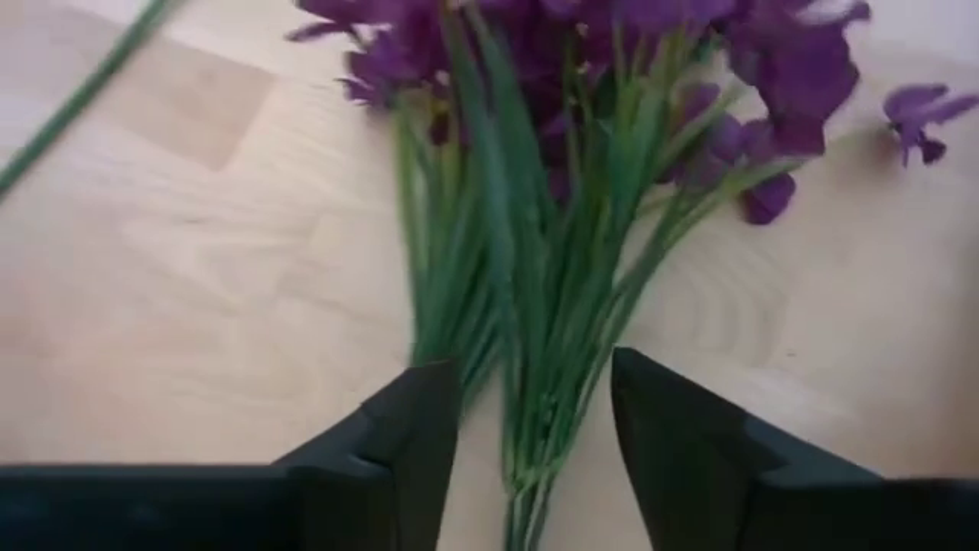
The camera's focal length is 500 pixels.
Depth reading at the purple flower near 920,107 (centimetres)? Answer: roughly 18.7 centimeters
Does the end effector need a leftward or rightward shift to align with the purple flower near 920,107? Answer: right
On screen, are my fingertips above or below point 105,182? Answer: below
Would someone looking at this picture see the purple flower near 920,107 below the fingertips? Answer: no
